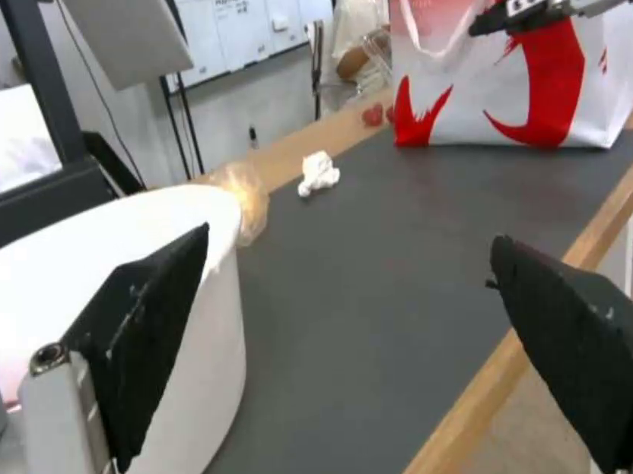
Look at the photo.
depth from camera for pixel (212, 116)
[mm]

3033 mm

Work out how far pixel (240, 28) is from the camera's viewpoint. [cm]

287.6 cm

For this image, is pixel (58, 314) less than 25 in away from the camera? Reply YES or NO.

YES

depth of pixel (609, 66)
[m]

0.405 m

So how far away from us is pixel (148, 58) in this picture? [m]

1.714 m

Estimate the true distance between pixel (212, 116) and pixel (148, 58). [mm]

1327 mm

